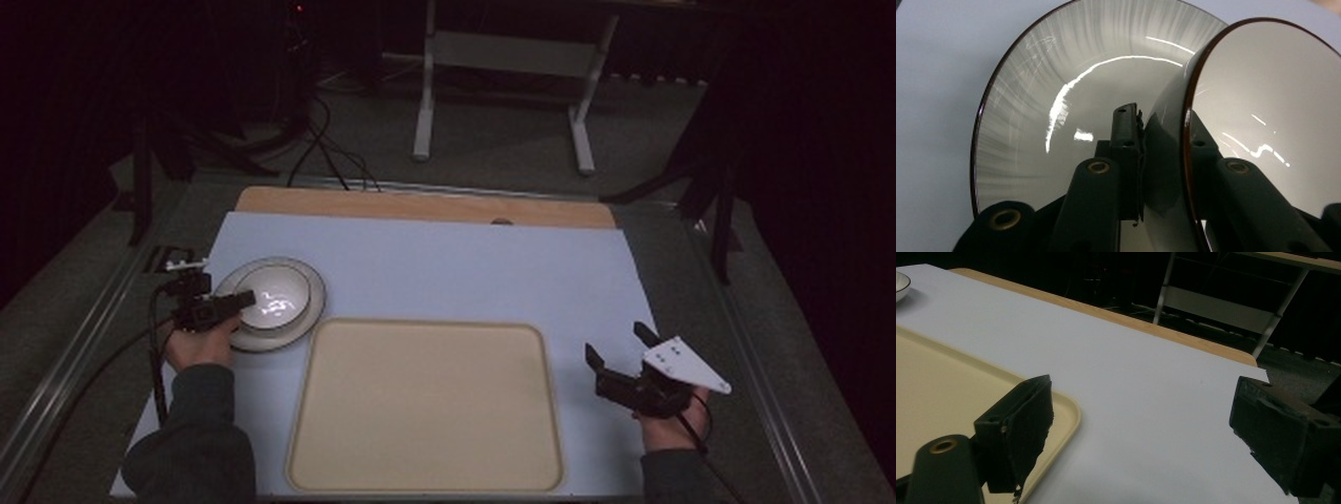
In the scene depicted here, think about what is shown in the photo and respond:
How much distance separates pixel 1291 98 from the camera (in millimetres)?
157

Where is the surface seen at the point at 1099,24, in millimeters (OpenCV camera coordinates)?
(-10, -53, 137)

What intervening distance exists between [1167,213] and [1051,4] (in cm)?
13.9

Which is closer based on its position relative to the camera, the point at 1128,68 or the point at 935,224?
the point at 935,224

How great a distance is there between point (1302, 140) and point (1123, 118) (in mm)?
131

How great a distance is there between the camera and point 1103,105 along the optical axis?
0.140 meters

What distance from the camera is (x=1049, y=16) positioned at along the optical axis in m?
0.116

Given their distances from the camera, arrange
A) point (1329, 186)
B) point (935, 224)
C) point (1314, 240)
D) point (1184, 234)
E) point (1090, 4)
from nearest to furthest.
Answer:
point (1314, 240) < point (1184, 234) < point (935, 224) < point (1090, 4) < point (1329, 186)

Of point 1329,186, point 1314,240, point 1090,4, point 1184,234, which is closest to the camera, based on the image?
point 1314,240

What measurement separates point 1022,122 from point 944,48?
5.8cm

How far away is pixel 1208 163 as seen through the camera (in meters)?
0.078

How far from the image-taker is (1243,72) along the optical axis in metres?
0.144

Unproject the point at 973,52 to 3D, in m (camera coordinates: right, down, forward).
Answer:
(-0.071, -0.036, 0.130)

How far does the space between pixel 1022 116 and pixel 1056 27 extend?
43 mm

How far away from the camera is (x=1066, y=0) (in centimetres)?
16.3

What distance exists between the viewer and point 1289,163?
0.165 m

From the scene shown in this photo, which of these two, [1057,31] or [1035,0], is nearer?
[1057,31]

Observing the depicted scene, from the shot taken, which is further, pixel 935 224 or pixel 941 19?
pixel 941 19

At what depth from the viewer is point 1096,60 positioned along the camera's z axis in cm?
14.2

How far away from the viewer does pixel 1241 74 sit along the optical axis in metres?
0.145

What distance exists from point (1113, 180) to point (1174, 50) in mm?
120

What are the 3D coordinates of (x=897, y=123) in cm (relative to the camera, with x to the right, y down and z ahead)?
(-8.9, -0.1, 10.9)

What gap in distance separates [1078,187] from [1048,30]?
3.14 inches
